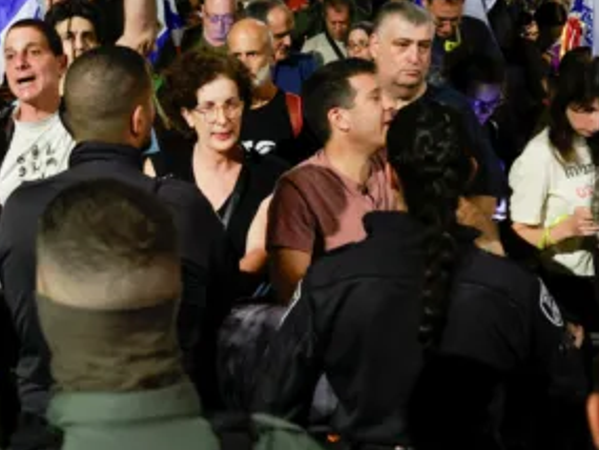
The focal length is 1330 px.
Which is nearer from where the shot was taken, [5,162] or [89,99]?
[89,99]

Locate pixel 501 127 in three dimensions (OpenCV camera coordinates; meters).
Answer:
(1.24, -0.61, 8.46)

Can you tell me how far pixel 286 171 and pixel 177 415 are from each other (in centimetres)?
285

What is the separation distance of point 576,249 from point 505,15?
248 inches

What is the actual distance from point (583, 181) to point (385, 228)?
2.44m

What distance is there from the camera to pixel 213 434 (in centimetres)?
228

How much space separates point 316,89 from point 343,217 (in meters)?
0.59

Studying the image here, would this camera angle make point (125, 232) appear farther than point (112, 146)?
No

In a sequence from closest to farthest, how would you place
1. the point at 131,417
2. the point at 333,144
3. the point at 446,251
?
the point at 131,417 → the point at 446,251 → the point at 333,144

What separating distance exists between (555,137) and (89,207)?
3.97m

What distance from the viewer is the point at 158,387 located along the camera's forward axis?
2272mm

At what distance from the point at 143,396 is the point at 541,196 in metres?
3.91

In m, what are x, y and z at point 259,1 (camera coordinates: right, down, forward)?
(-0.27, -1.53, 9.07)

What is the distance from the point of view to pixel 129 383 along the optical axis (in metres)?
2.25

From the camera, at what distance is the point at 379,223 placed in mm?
3675

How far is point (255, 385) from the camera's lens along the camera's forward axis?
12.5ft

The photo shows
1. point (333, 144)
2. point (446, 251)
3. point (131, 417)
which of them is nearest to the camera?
point (131, 417)

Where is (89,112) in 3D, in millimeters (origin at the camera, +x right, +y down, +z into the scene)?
(-625, -334, 3924)

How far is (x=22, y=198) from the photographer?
390 cm

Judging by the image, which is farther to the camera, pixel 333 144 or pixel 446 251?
pixel 333 144

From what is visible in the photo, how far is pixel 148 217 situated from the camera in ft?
7.72

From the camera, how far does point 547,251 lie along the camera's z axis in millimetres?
5692

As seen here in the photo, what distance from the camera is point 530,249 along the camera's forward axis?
584cm
